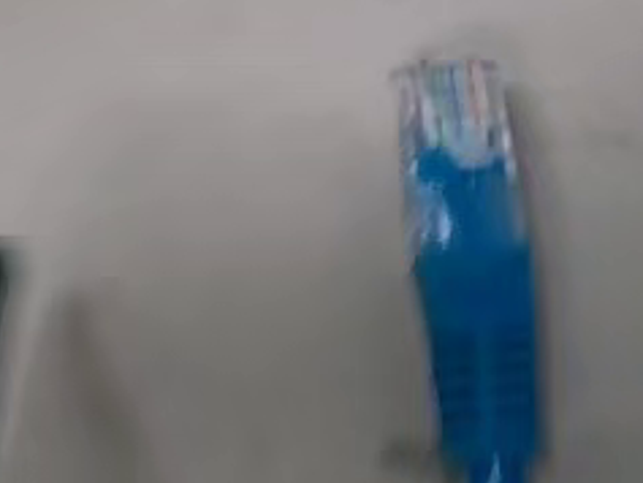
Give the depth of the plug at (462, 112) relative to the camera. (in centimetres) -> Approximately 11.4 cm.
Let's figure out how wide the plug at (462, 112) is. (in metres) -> Approximately 0.011 m.
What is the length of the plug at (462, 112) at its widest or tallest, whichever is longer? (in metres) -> Approximately 0.042 m.
